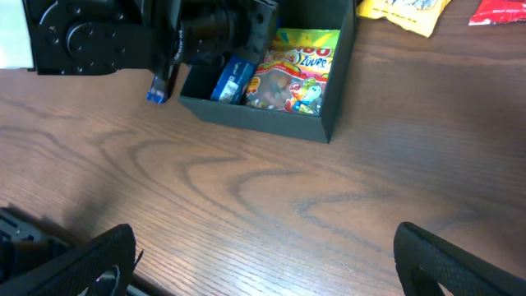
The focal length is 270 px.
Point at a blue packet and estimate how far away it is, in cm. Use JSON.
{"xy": [240, 69], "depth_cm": 40.0}
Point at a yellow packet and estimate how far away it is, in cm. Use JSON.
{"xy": [413, 13], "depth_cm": 35.2}
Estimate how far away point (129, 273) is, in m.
0.094
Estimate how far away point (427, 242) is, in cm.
7.6
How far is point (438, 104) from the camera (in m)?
0.325
